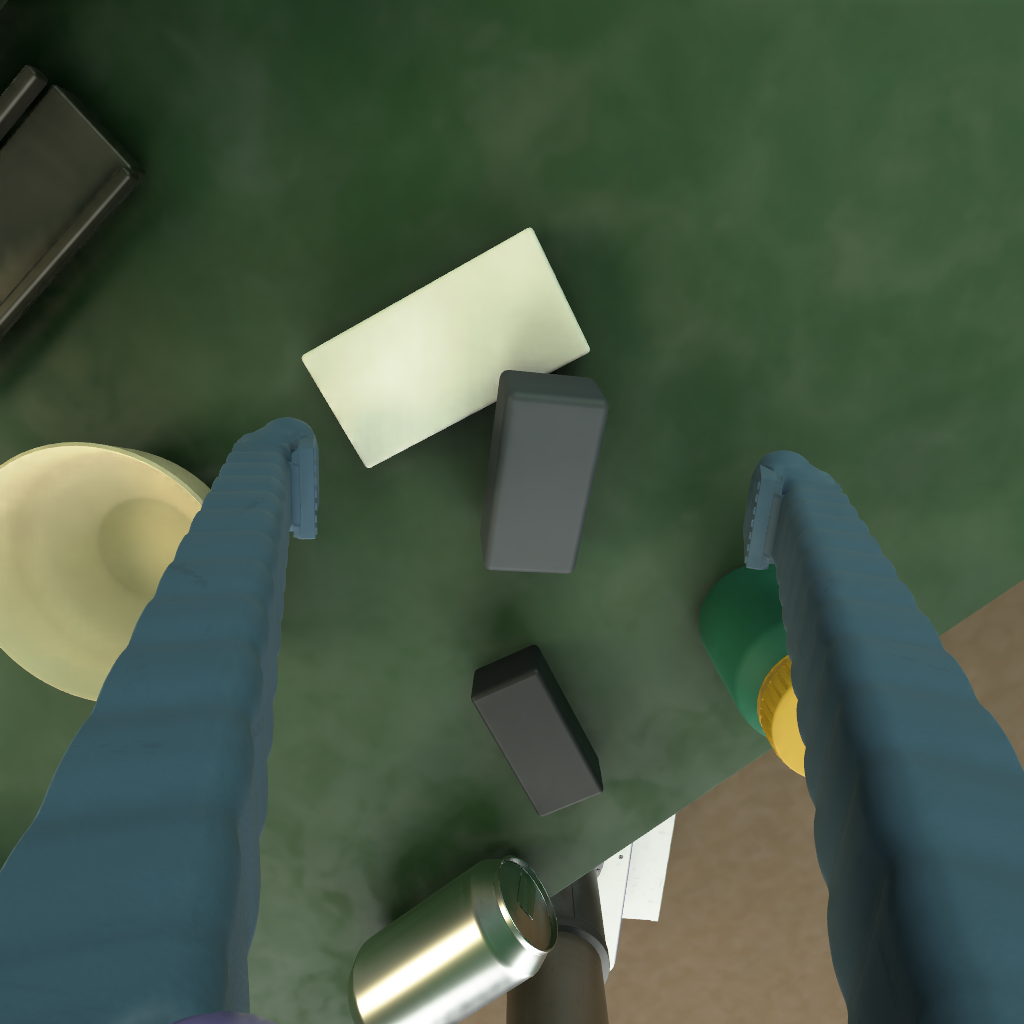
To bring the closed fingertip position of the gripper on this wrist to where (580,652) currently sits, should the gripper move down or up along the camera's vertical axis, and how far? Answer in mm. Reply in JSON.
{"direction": "down", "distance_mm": 90}

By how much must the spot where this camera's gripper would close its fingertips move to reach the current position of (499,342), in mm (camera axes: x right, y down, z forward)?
(-15, -65, -1)

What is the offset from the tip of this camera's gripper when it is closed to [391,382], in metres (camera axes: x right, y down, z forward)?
(-0.065, -0.048, 0.004)

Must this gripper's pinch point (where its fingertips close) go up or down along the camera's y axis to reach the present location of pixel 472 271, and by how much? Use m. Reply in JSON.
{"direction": "up", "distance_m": 0.094}

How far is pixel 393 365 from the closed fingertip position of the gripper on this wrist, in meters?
0.084

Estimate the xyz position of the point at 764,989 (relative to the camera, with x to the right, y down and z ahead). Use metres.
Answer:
(0.602, 1.138, 1.581)

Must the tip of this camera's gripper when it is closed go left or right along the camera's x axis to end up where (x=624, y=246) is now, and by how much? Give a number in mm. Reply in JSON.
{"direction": "right", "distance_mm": 43}

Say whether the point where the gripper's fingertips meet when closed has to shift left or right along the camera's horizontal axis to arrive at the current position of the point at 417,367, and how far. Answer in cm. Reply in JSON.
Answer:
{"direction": "left", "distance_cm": 5.3}

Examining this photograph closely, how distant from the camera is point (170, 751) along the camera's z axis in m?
0.082

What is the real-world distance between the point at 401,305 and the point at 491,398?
5.7cm

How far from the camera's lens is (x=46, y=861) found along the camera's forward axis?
0.065 metres

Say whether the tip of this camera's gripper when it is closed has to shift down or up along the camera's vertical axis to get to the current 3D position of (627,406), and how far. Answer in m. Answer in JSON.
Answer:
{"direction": "up", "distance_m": 0.040}

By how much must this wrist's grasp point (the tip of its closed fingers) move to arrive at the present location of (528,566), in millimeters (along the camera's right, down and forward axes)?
(-2, 38, 13)

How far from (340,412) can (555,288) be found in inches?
4.49

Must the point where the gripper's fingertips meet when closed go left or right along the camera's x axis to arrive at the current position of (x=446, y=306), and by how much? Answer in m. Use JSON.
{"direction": "left", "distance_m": 0.039}

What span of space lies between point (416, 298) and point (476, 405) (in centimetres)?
5.4

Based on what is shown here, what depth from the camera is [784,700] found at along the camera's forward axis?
0.263 meters

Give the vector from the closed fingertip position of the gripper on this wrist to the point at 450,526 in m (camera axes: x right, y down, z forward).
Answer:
(-0.042, 0.020, 0.047)

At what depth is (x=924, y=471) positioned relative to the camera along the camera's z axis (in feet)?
1.108

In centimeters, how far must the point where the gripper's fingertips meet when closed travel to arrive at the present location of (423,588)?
9.7
